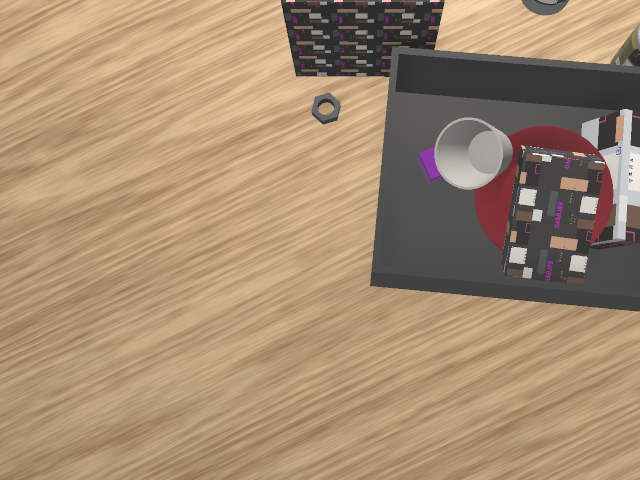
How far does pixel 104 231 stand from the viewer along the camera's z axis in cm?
147.1

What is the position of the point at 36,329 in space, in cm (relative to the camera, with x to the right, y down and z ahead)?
(-41.1, 13.0, 145.3)

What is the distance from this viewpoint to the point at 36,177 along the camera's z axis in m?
1.487

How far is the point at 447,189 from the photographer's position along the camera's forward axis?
4.779ft

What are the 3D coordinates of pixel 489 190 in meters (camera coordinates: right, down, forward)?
(0.230, -0.067, 1.362)

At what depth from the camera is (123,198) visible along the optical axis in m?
1.477

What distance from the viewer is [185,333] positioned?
1.443m

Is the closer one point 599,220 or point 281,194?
point 599,220

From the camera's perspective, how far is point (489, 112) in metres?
1.472

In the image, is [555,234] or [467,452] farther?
[467,452]

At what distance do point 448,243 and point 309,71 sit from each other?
1.060 feet

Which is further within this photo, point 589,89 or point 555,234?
point 589,89

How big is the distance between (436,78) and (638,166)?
0.984 feet

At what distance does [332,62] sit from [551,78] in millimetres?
306

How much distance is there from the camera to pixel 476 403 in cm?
141.2

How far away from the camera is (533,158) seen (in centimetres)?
126.1

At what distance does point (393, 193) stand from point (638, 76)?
0.373 metres

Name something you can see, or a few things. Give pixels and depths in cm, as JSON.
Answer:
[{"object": "box", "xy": [552, 215], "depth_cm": 127.5}, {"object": "nut", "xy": [322, 100], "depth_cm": 147.2}]
